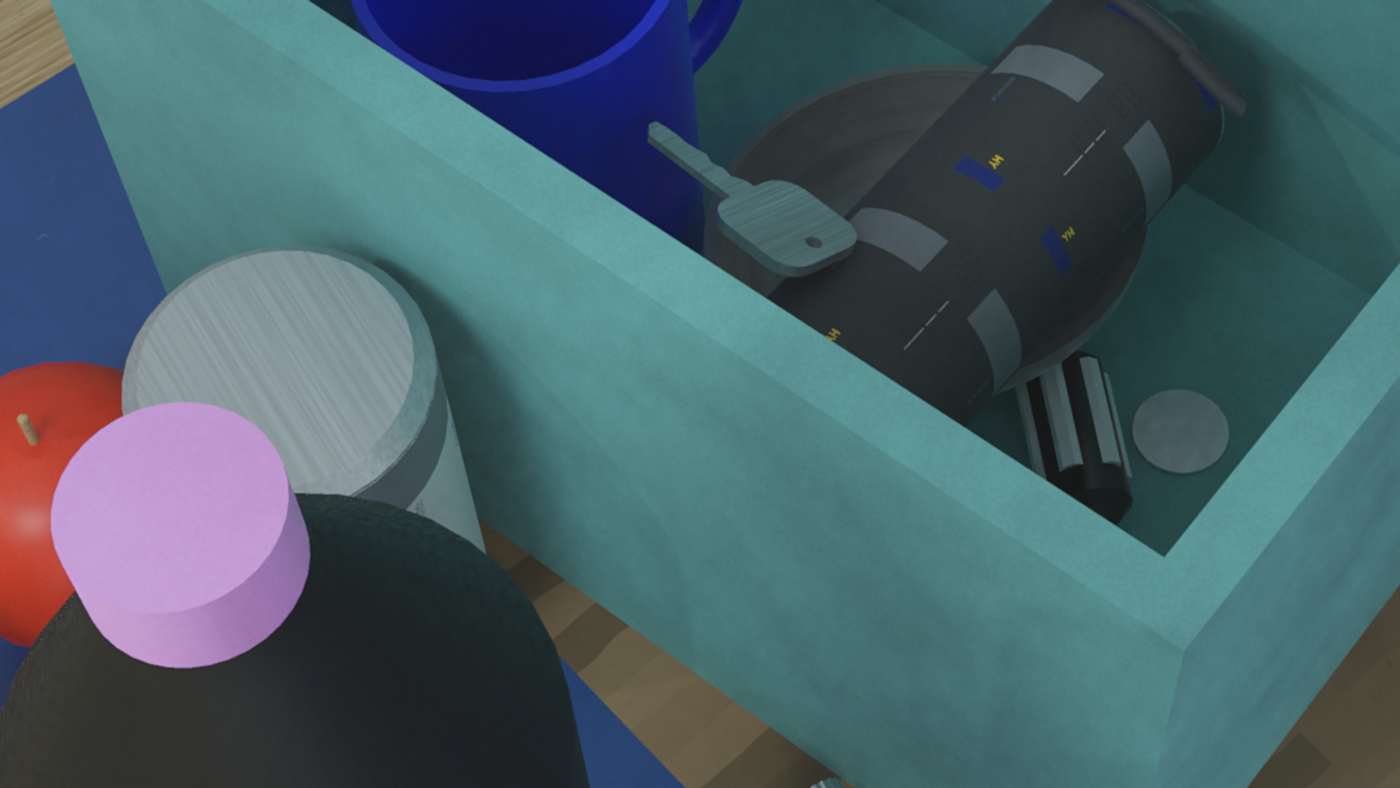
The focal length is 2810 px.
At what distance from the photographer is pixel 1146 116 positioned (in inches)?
25.41

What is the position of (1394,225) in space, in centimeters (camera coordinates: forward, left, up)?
(69.1, -17.1, 4.1)

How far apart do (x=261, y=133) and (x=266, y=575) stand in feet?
0.888

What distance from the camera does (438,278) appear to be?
599 mm

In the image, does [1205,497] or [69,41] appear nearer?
[69,41]

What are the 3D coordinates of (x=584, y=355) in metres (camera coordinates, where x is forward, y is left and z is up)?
(0.575, 0.024, 0.008)

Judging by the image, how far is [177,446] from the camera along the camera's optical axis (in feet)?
1.171

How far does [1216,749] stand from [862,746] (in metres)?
0.088

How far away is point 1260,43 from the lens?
2.208ft

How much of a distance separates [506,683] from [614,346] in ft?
0.534

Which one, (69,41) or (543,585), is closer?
(69,41)

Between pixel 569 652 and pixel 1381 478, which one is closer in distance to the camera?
pixel 1381 478

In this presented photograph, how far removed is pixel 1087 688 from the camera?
0.529m

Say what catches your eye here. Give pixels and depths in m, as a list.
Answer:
- can [1012, 206]: 0.627 m
- coin [1180, 432]: 0.699 m

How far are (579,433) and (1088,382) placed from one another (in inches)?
5.62

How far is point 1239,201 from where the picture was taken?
0.728 metres

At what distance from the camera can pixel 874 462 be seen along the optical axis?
518 mm

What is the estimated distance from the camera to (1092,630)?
1.668ft
